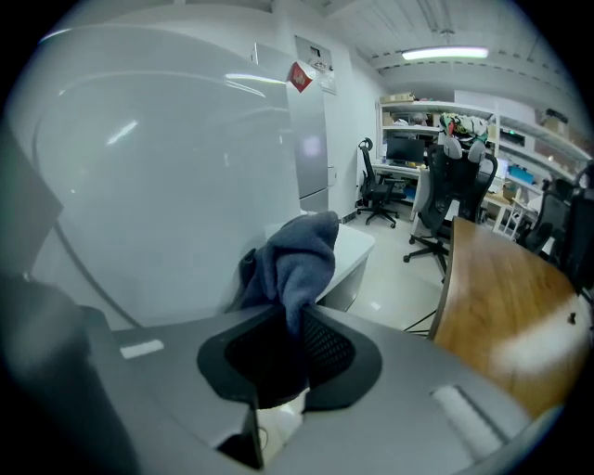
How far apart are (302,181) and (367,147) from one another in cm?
144.4

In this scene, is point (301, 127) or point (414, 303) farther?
point (414, 303)

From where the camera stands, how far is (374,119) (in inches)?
72.82

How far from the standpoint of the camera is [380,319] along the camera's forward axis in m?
0.78

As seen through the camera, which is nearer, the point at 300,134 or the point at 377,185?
the point at 300,134

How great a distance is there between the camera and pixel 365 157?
57.71 inches

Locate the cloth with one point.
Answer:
(296, 256)

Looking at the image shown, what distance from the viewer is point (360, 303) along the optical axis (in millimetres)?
908

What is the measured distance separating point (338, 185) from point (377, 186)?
55.3 cm

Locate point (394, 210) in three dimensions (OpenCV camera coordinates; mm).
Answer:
(1682, -436, 2095)

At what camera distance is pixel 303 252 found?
0.11 metres

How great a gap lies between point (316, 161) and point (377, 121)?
232.8 cm

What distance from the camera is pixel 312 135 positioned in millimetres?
739

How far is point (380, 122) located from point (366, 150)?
1288 mm

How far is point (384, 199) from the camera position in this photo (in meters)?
1.56

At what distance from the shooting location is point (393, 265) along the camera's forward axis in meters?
1.14

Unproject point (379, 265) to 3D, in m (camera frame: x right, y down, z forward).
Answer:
(0.762, 0.280, 1.172)
